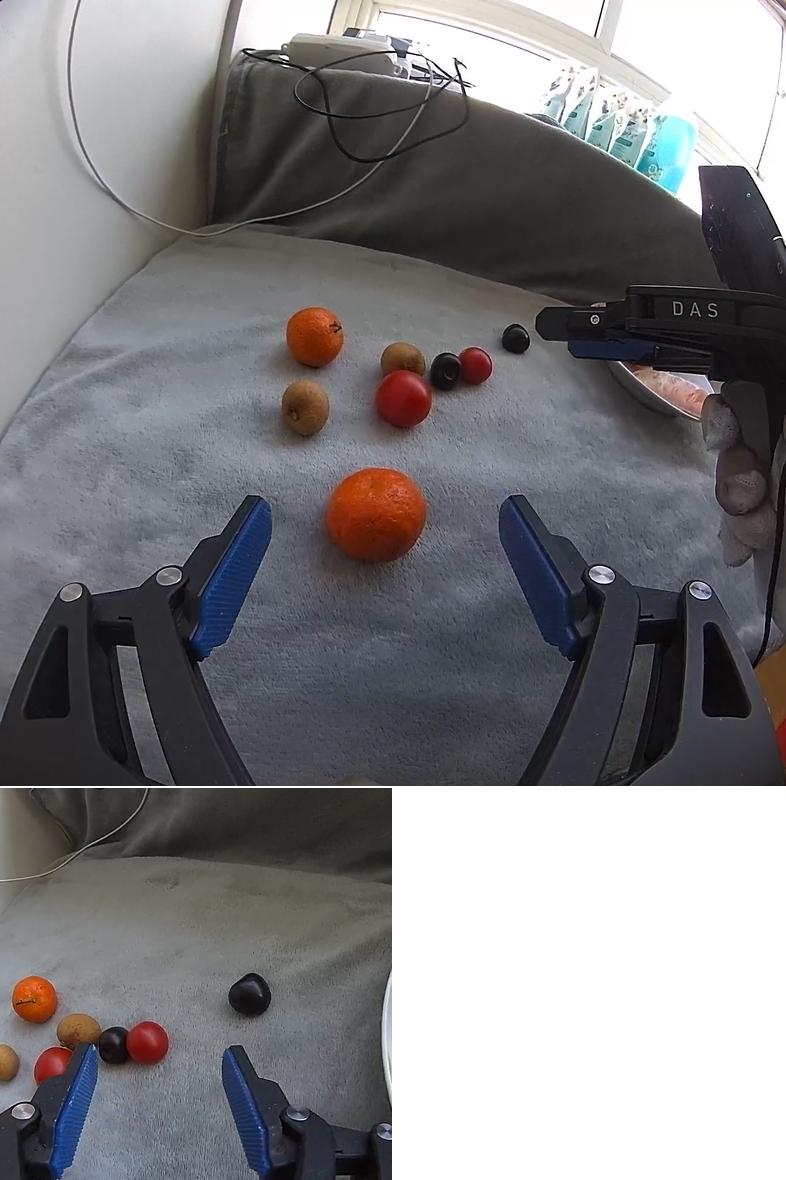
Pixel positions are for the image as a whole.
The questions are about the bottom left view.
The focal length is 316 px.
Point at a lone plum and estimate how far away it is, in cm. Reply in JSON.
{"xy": [249, 993], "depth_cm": 17.4}
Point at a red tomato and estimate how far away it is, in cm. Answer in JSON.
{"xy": [148, 1041], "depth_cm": 17.9}
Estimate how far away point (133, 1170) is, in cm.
15.0
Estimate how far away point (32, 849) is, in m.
0.39
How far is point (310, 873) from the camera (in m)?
0.23
